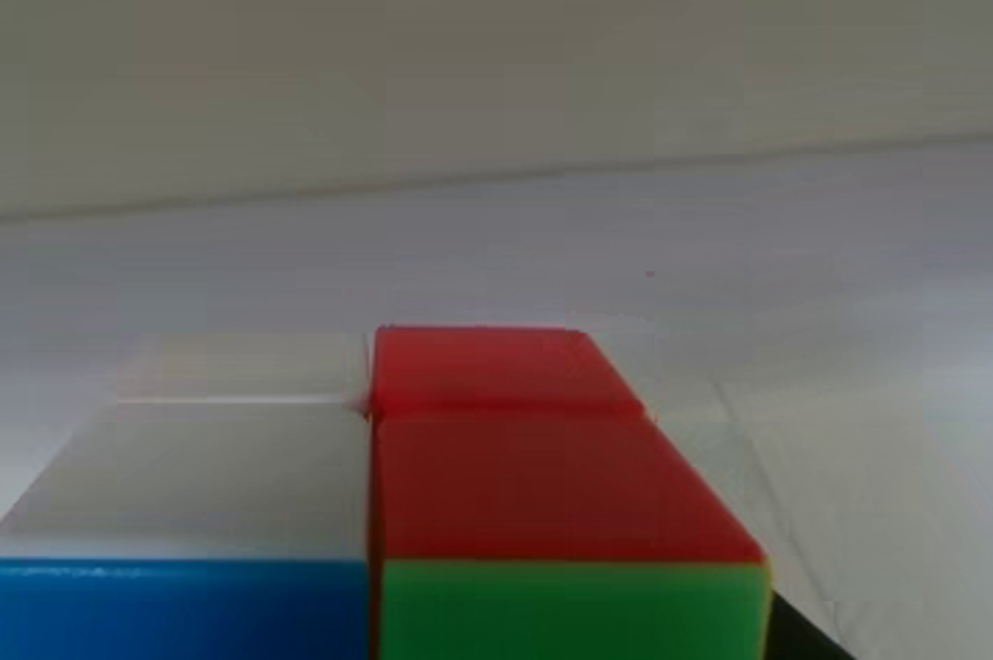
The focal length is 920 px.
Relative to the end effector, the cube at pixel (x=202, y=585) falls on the left.
